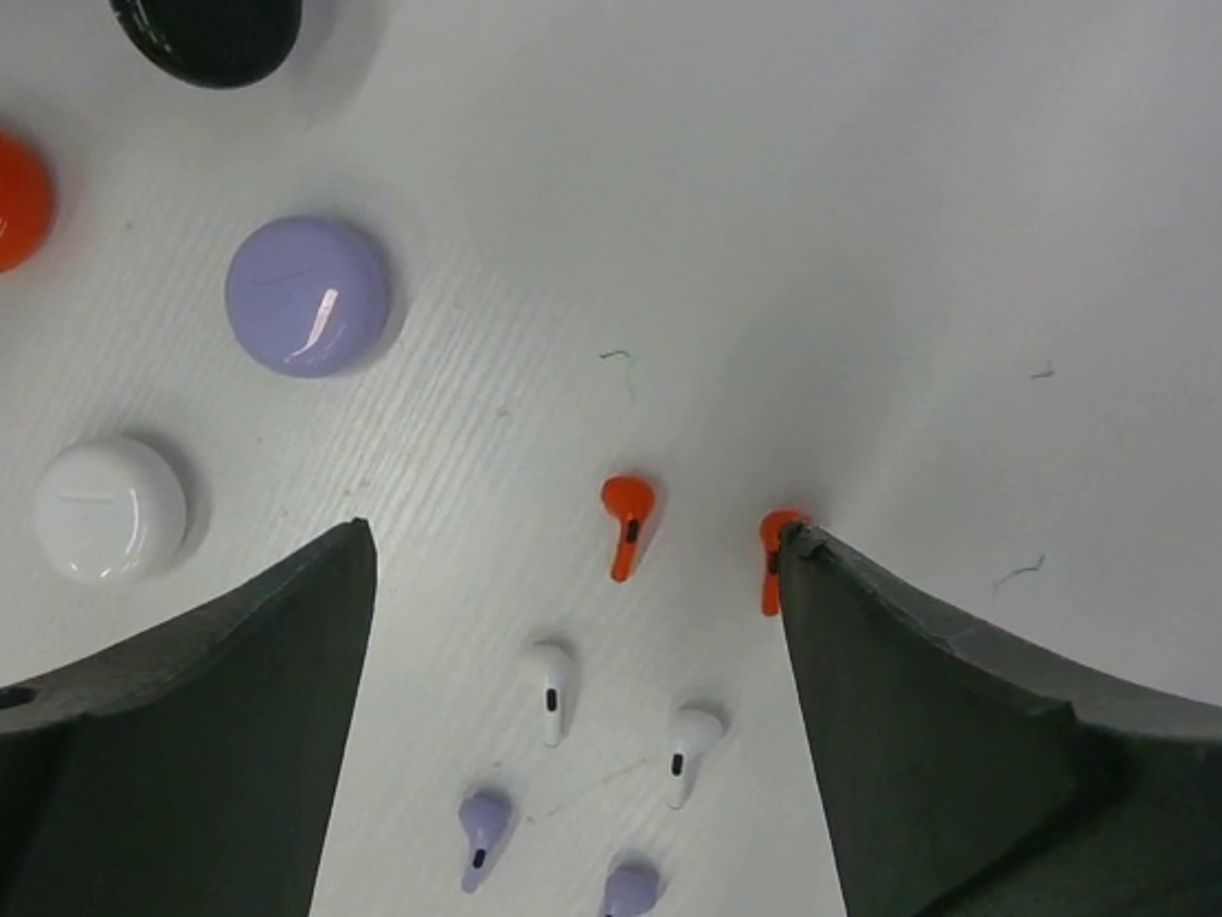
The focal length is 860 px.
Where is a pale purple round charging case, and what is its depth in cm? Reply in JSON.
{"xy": [306, 284], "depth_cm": 25.3}
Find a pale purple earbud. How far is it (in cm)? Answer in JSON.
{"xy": [485, 812], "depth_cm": 27.2}
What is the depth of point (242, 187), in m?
0.274
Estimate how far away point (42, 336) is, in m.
0.287
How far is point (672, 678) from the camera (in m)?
0.266
